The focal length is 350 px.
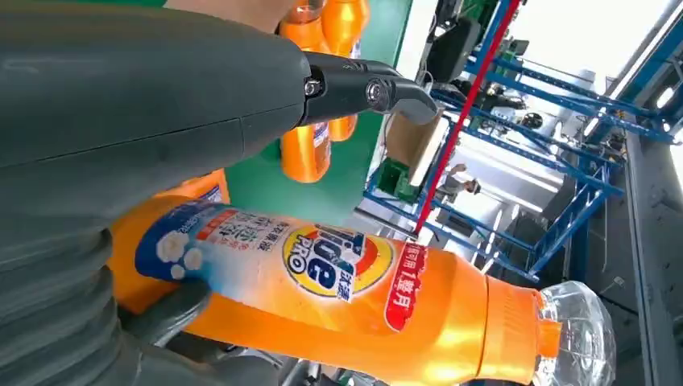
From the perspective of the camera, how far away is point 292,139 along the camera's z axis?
48.8 centimetres

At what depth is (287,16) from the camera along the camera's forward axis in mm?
374

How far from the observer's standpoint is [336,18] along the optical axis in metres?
0.431

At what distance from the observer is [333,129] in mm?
558

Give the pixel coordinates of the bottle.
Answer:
[338, 298]

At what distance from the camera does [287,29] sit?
1.252ft
